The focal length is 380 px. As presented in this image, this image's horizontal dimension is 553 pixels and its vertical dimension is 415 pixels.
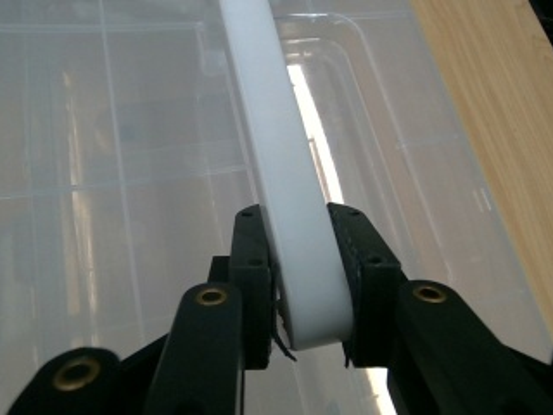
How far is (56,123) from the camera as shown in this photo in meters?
0.302

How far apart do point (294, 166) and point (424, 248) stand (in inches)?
10.71

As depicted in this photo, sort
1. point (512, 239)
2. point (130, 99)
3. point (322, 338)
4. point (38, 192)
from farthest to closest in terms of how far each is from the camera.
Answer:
point (512, 239)
point (130, 99)
point (38, 192)
point (322, 338)

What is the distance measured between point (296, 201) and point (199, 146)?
243mm

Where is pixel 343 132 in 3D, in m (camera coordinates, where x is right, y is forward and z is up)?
(0.062, 0.355, 0.071)

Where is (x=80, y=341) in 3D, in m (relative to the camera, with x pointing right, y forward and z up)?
(-0.137, 0.257, -0.094)

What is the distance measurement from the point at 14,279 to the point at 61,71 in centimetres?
17.8

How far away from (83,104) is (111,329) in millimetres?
186

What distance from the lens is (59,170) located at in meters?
0.291

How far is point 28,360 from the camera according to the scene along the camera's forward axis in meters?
0.246

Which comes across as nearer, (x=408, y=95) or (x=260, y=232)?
(x=260, y=232)

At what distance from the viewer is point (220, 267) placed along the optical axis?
0.088 meters

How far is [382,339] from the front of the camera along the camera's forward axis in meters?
0.081

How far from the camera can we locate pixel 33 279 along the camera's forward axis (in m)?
0.263

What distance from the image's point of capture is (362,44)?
1.295 feet

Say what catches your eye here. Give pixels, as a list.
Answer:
- clear lid (75, 173)

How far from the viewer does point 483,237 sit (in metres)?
0.347

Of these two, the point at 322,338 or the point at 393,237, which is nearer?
the point at 322,338
